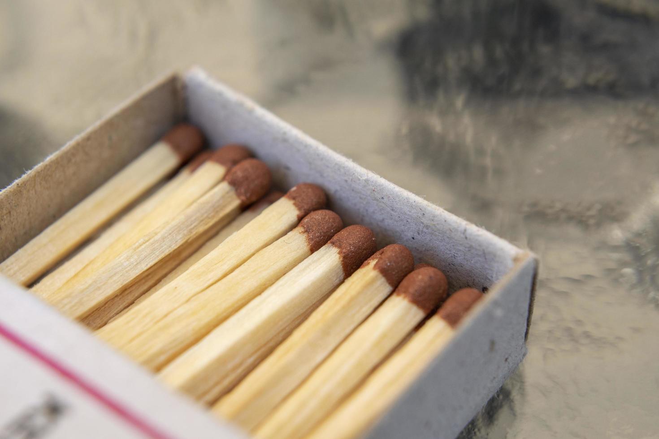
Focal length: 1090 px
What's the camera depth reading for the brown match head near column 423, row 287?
~70 millimeters
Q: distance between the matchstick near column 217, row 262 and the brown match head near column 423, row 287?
~14 millimeters
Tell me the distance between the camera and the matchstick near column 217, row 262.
~73 millimeters
